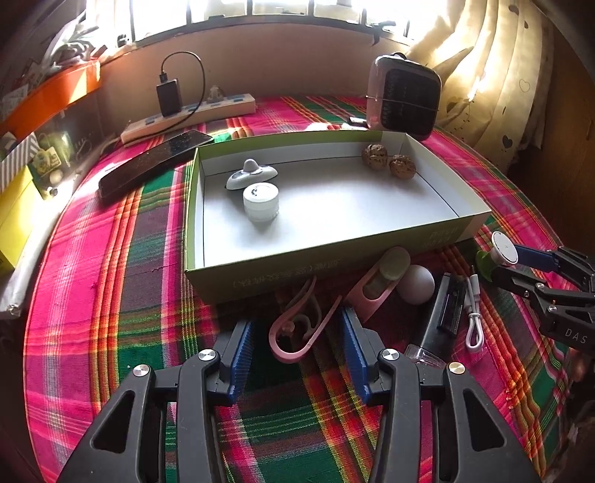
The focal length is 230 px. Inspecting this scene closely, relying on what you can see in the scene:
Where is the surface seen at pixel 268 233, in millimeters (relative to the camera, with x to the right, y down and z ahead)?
(-21, -14, 163)

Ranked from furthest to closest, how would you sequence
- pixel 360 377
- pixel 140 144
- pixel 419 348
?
pixel 140 144 → pixel 419 348 → pixel 360 377

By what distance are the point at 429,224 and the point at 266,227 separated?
0.371 ft

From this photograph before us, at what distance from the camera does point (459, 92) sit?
0.416 m

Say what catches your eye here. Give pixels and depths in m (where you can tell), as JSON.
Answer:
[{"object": "white ball", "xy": [417, 284], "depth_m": 0.119}, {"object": "white cable", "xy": [473, 315]}, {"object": "power strip", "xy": [211, 111], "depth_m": 0.316}, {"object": "white jar", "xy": [261, 201], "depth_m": 0.157}, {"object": "pink holder", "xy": [379, 282], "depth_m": 0.119}, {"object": "pink clip", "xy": [291, 356], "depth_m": 0.103}]

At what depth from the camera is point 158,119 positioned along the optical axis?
300 mm

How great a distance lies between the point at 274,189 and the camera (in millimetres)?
167

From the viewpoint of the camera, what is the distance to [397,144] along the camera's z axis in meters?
0.239

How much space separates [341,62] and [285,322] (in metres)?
0.589

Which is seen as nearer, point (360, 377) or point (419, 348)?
point (360, 377)

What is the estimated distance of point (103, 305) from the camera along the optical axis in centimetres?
12.0

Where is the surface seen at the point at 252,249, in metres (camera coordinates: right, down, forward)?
(-0.031, -0.002, 0.154)

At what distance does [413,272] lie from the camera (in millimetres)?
122

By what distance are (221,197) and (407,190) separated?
0.590 feet

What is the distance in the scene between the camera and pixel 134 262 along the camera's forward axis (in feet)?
0.475

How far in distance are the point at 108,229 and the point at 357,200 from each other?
239 millimetres

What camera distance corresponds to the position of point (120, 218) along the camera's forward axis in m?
0.174
